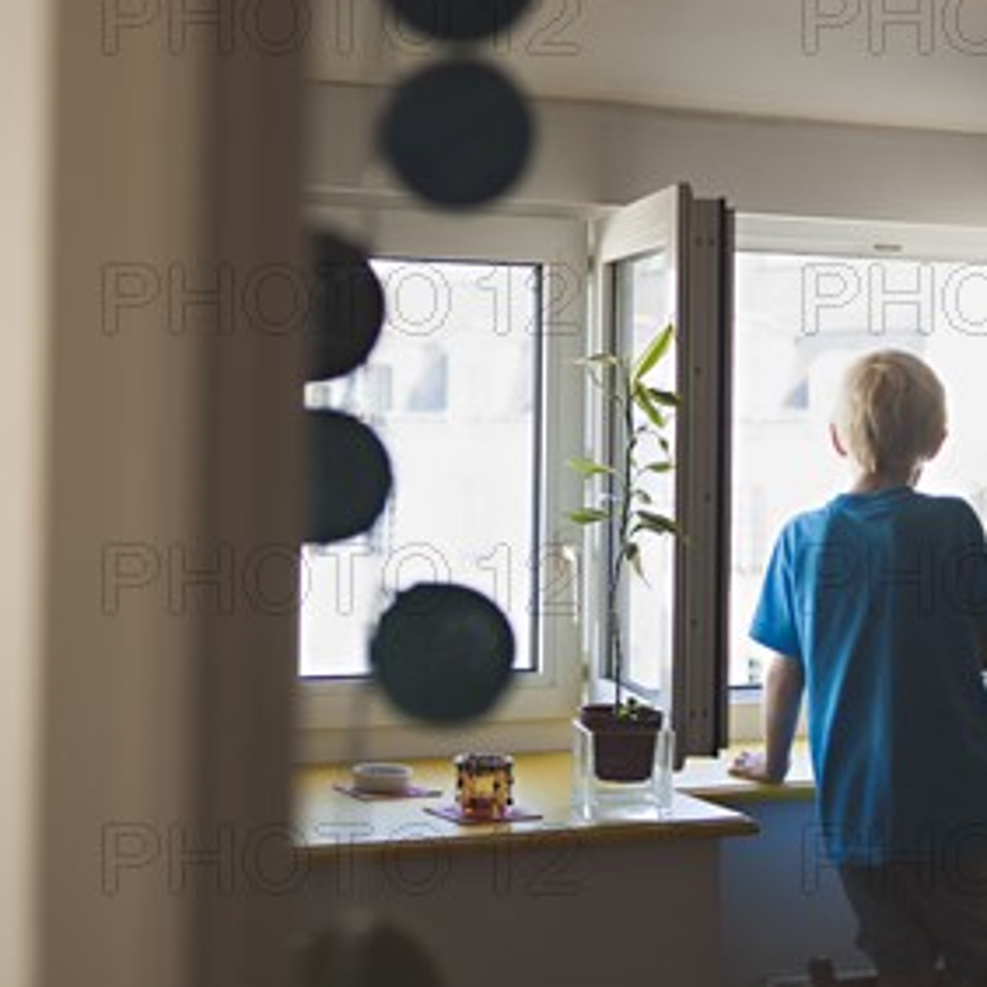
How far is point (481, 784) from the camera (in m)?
1.47
